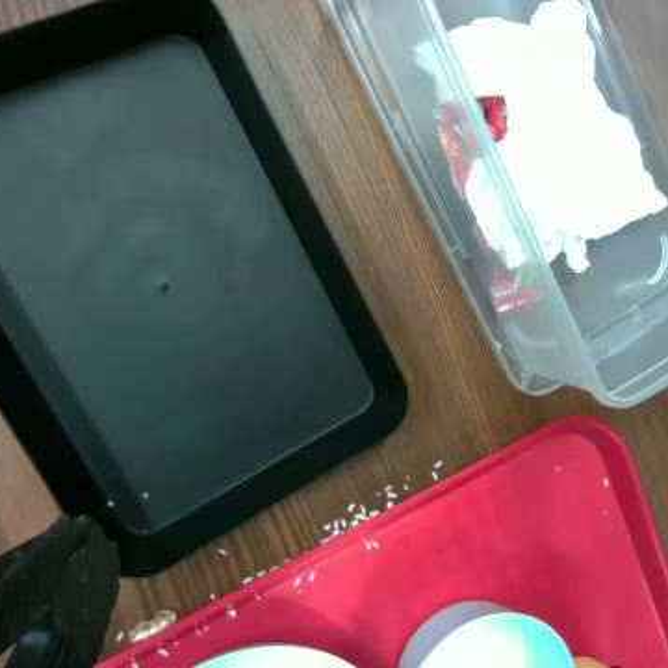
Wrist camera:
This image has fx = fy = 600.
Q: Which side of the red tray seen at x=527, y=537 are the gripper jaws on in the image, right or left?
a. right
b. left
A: b
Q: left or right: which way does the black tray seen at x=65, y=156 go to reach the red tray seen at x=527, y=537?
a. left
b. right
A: b
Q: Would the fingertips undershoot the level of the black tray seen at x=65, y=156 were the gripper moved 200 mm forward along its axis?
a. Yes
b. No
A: a
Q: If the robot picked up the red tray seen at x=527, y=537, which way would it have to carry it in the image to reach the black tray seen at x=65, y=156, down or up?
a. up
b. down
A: a
